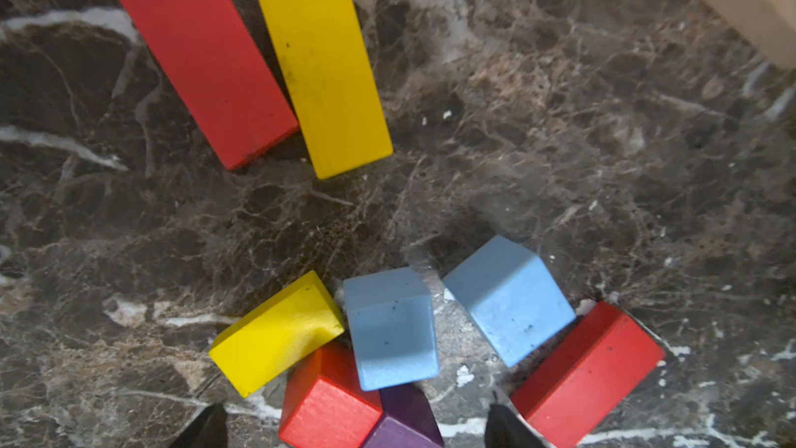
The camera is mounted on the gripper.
To decrease the gap between the blue block at [502, 284] and the yellow block at [307, 6] by moving only the blue block at [502, 284], do I sweep it right or left in the image? -> left
If I tell a helper to swap the blue block at [502, 284] with the yellow block at [307, 6], in which direction would they carry the blue block at [502, 284] across the image, right or left? -> left
If rows were numbered upward starting from the bottom edge, which of the blue block at [502, 284] or the yellow block at [307, 6] would be in a lower-numbered row? -> the blue block
